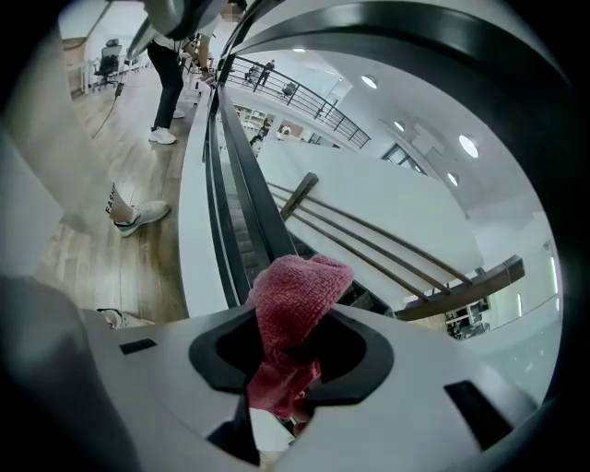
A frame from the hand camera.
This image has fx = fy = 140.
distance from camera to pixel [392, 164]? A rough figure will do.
I'd estimate 47 inches.
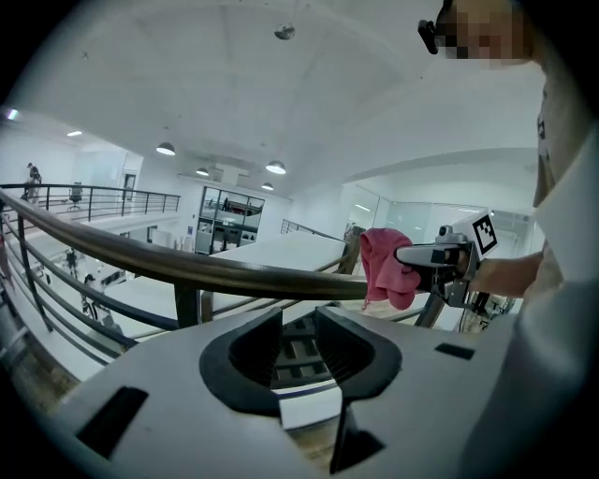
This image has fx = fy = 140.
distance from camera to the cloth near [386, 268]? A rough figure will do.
I'd estimate 8 inches.
